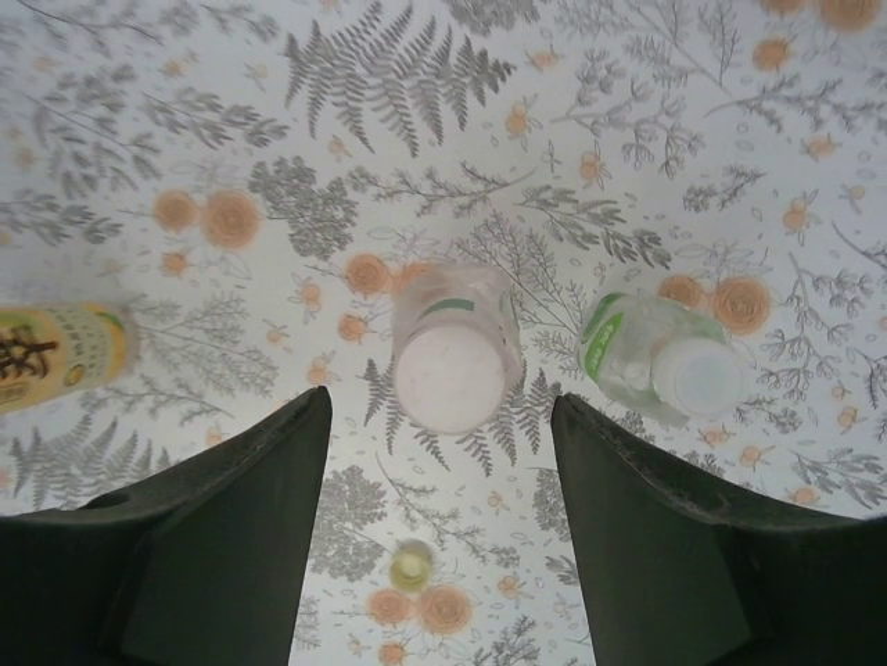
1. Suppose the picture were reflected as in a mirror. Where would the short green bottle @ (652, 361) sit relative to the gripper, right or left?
left
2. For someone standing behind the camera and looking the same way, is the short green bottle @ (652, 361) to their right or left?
right
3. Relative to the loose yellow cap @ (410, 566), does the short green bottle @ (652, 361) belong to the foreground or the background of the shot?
the foreground
